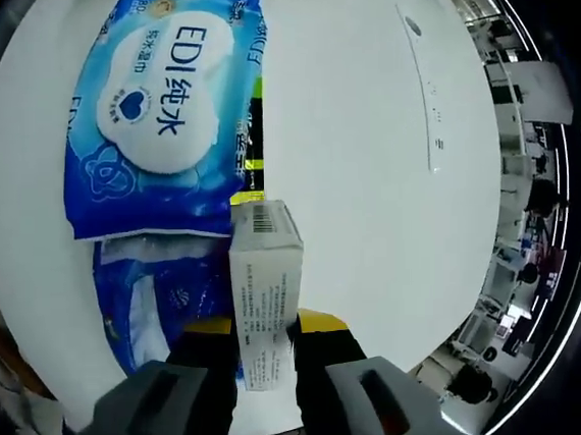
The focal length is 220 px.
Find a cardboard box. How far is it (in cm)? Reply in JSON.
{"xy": [267, 243], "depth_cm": 8.3}
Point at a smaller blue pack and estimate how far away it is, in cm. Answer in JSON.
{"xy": [158, 282], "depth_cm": 9.6}
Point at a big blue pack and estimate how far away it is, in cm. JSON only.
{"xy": [158, 128], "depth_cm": 9.6}
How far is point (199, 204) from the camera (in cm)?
10.9
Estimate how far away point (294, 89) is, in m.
0.148
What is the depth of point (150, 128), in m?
0.094
